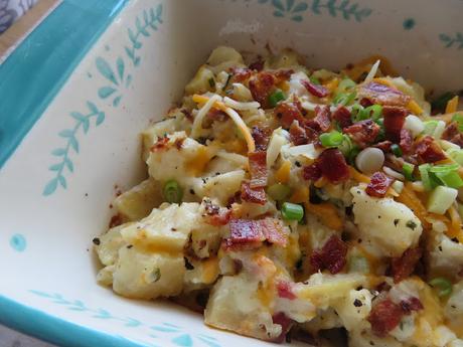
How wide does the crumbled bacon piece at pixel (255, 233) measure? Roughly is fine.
That'd be about 1 cm.
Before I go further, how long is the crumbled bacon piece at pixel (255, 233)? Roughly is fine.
About 2 cm.
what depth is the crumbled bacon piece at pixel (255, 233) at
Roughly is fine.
The depth is 32 cm.
